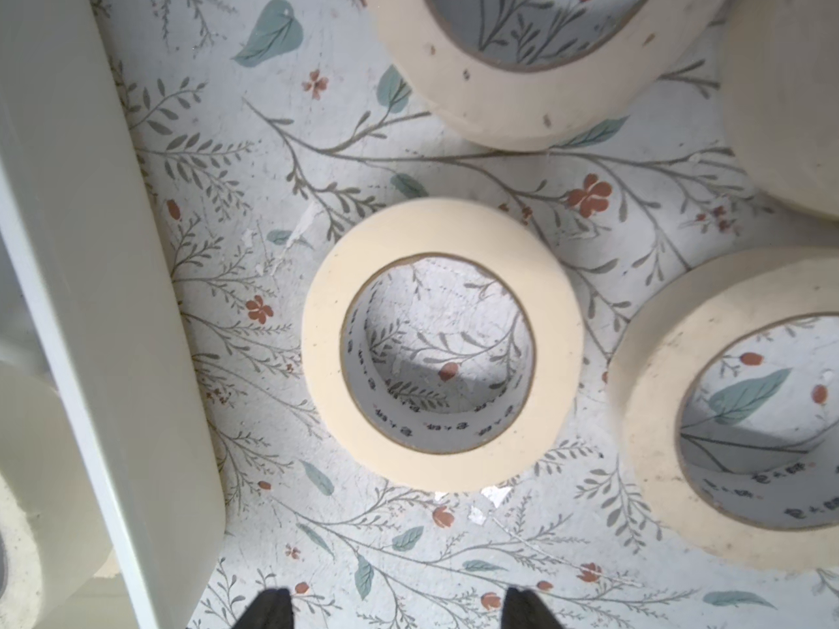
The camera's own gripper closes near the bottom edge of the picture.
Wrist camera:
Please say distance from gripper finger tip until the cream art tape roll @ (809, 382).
Close to 20.0 centimeters.
